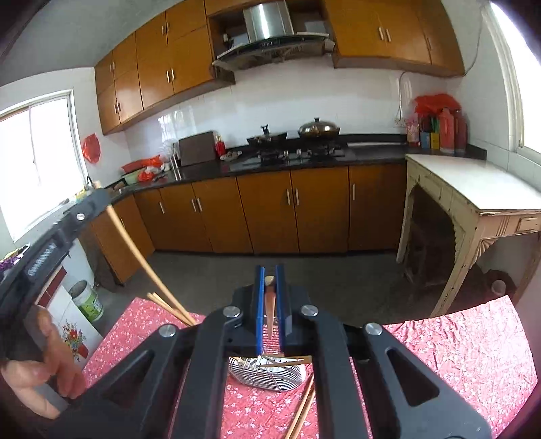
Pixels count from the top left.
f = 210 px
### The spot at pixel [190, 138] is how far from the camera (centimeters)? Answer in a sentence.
The spot at pixel [190, 138] has a depth from the camera of 186.6 cm.

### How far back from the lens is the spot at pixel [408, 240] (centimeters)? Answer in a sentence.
The depth of the spot at pixel [408, 240] is 118.6 cm.

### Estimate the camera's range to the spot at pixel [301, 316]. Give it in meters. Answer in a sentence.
Along the camera's viewing axis, the spot at pixel [301, 316] is 0.077 m out.

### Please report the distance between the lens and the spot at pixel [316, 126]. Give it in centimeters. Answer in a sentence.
The range from the camera to the spot at pixel [316, 126] is 131.7 cm.

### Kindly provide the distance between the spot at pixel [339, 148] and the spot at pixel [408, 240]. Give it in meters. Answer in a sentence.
Taking depth into account, the spot at pixel [339, 148] and the spot at pixel [408, 240] are 0.879 m apart.

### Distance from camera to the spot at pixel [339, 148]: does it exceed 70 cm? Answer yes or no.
Yes

